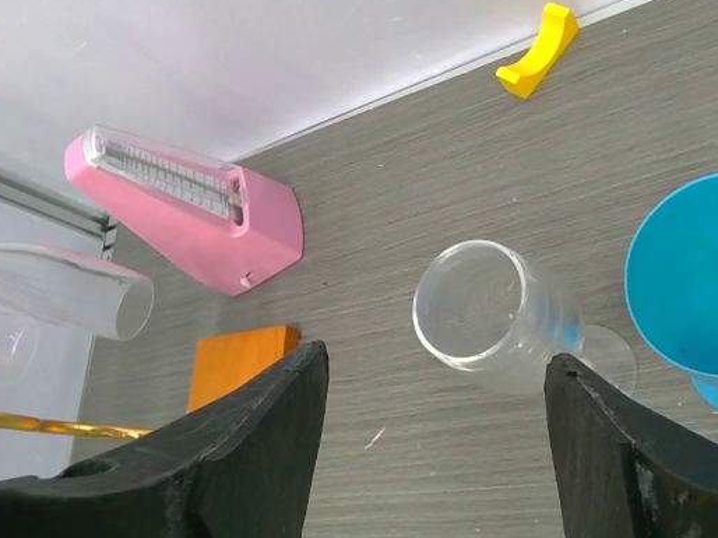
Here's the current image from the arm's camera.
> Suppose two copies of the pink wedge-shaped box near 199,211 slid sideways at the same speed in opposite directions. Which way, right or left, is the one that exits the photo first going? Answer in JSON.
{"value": "left"}
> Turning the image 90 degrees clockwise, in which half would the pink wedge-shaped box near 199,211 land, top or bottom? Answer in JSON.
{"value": "top"}
